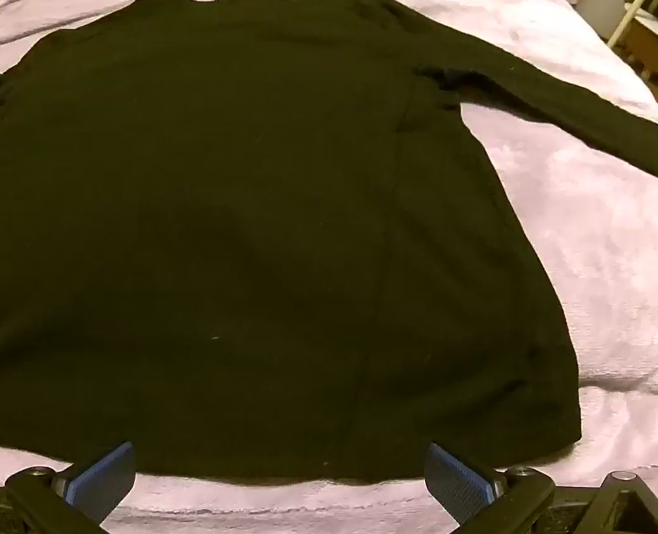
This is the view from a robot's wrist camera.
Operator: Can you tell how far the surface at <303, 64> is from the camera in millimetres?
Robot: about 393mm
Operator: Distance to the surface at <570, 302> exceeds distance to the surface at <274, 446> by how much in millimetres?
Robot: about 42mm
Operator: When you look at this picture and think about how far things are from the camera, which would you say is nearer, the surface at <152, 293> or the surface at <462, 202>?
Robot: the surface at <152, 293>
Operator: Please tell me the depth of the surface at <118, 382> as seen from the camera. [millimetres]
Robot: about 220mm
